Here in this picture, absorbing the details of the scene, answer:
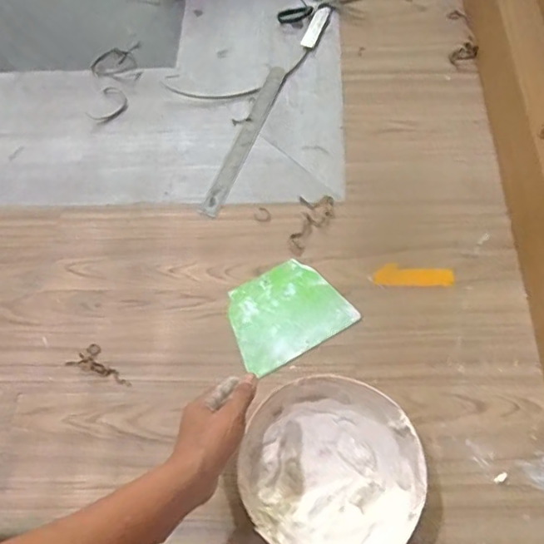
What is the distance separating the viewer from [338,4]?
1.022 m

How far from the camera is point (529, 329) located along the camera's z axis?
0.712 meters

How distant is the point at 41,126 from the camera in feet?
3.061

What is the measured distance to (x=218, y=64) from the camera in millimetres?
974

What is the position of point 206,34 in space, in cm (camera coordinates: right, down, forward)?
(-12.3, -44.6, 100.9)

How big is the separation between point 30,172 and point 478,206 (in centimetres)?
73.1

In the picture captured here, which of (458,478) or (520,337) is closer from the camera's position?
(458,478)

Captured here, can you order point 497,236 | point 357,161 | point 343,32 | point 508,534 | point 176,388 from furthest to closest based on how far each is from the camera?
point 343,32, point 357,161, point 497,236, point 176,388, point 508,534

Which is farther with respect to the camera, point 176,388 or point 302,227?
point 302,227

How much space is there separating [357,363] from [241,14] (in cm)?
71.3

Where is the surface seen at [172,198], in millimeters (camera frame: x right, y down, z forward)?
(-156, -116, 844)

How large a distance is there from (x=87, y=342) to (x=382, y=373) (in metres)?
0.403

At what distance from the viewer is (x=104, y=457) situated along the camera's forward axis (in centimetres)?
67.3

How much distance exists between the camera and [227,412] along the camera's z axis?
53.3 cm

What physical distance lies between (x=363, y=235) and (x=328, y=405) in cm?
25.9

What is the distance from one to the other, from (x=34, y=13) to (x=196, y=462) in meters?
0.963

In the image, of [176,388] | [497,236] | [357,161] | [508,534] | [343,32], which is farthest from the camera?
[343,32]

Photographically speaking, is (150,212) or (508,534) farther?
(150,212)

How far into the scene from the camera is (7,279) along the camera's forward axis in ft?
2.587

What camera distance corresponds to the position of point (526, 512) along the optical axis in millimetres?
616

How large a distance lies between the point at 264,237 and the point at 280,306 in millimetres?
114

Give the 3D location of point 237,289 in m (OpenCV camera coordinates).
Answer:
(-0.049, 0.025, 0.763)

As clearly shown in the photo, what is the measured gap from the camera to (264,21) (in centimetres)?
101.7
